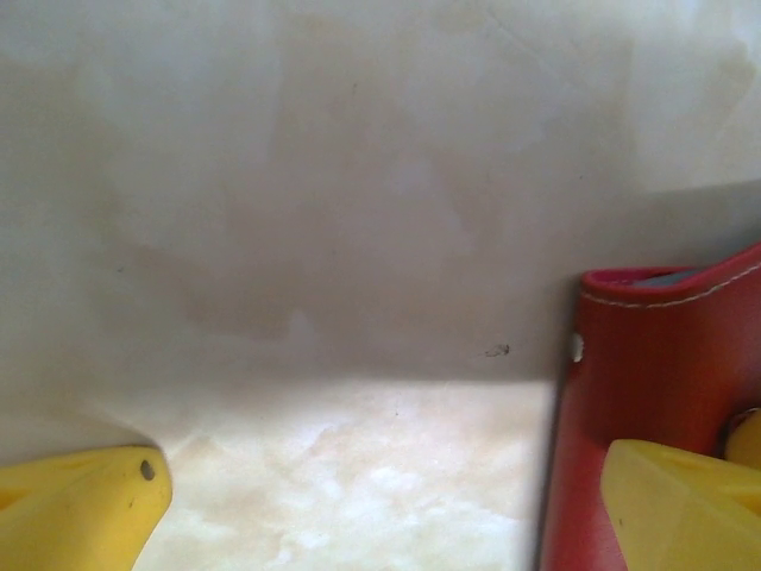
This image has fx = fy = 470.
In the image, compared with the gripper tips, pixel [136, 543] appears lower.
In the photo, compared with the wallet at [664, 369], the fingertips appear lower.
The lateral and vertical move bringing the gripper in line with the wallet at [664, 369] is 0.057 meters right and 0.018 meters up.
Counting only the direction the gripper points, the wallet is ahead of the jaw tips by 0.007 meters.
